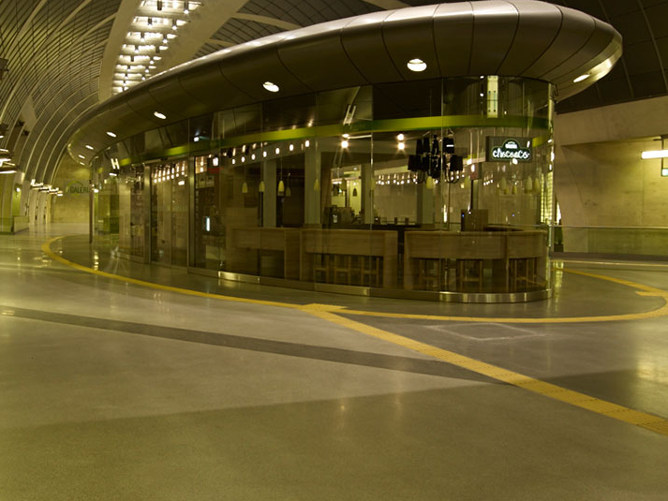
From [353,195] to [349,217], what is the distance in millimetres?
458

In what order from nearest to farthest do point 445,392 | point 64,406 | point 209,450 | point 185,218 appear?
point 209,450 < point 64,406 < point 445,392 < point 185,218

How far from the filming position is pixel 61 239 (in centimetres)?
3737

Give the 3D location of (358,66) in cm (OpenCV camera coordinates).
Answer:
(41, -343, 1304)

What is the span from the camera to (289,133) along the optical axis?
49.5ft

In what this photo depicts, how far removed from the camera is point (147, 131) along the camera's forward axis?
2064 cm

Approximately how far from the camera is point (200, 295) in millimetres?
13069

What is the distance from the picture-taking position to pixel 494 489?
13.2 feet

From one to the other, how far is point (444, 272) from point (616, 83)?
17445mm

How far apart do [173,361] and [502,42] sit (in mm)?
8078

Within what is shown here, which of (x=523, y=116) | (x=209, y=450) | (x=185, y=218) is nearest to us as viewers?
(x=209, y=450)

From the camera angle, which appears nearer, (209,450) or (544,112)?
(209,450)

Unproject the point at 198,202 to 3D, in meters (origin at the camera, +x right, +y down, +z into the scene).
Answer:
(-3.63, -1.27, 17.97)

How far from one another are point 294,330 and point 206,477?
5.23 m

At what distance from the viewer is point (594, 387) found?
6561 millimetres

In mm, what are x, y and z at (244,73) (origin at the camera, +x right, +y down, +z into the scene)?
(-1909, -3749, 14450)

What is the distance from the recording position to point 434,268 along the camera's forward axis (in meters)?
12.9

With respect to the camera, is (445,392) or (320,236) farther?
(320,236)

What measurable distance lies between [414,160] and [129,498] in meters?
10.4

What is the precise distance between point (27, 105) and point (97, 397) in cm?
4009

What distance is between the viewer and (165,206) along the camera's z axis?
65.2 feet

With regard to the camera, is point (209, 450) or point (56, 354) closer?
point (209, 450)

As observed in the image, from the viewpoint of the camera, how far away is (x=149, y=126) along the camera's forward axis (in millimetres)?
20081
